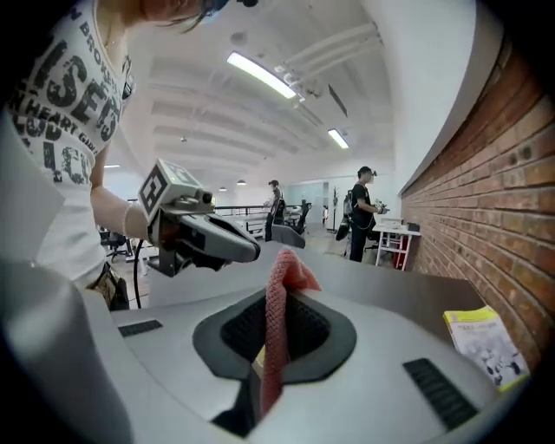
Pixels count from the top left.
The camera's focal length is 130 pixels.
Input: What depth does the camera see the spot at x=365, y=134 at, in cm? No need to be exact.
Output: Maybe 315 cm.
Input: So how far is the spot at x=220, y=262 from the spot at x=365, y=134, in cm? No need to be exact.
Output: Close to 483 cm.
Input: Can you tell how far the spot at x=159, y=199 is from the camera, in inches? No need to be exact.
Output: About 5 in from the camera.
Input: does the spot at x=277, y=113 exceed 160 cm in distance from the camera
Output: Yes
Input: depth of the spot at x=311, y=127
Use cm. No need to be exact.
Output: It's about 350 cm away.
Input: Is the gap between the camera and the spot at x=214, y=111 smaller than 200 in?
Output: Yes
